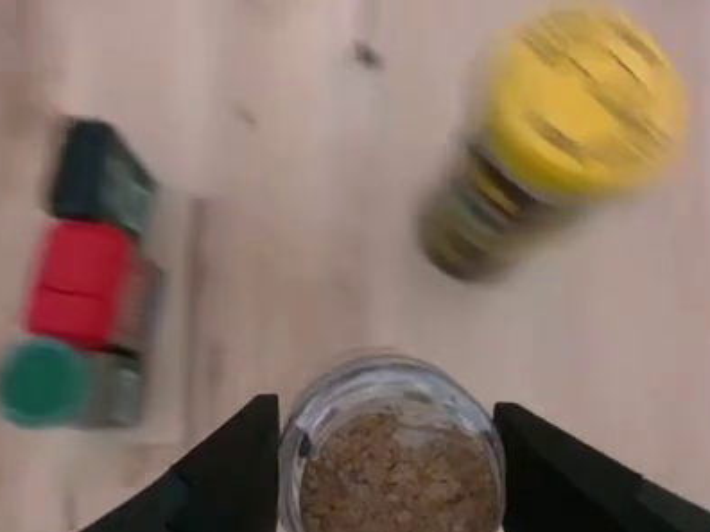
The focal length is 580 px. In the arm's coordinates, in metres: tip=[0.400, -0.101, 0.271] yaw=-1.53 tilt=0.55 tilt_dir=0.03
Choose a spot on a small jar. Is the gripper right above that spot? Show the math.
Small jar: pixel (393, 491)
Where the gripper would land: (390, 425)
Gap right in the image ≈ -0.001 m
Gap up in the image ≈ -0.010 m
Image right, in the arm's axes = (cos(yaw), sin(yaw)) = (cos(-1.53), sin(-1.53)) = (0.041, -0.999)
Image up, in the arm's axes = (-sin(yaw), cos(yaw)) = (0.999, 0.041)
Move = gap right × image right + gap up × image up = -0.001 × (0.041, -0.999) + (-0.010) × (0.999, 0.041) = (-0.010, 0.001) m
Target = tip + move = (0.400, -0.101) + (-0.010, 0.001) = (0.390, -0.100) m
Distance to move = √((-0.010)² + 0.001²) = 0.010 m
Lined up (within 0.02 m)? 0.010 < 0.02, so yes
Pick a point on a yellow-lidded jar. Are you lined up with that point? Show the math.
Yellow-lidded jar: pixel (585, 113)
Where the gripper would land: (390, 425)
Gap right in the image ≈ 0.049 m
Gap up in the image ≈ 0.073 m
Image right, in the arm's axes = (cos(yaw), sin(yaw)) = (cos(-1.53), sin(-1.53)) = (0.041, -0.999)
Image up, in the arm's axes = (-sin(yaw), cos(yaw)) = (0.999, 0.041)
Move = gap right × image right + gap up × image up = 0.049 × (0.041, -0.999) + 0.073 × (0.999, 0.041) = (0.075, -0.046) m
Target = tip + move = (0.400, -0.101) + (0.075, -0.046) = (0.475, -0.147) m
Distance to move = √(0.075² + (-0.046)²) = 0.088 m
Lined up (within 0.02 m)? 0.088 ≥ 0.02, so no
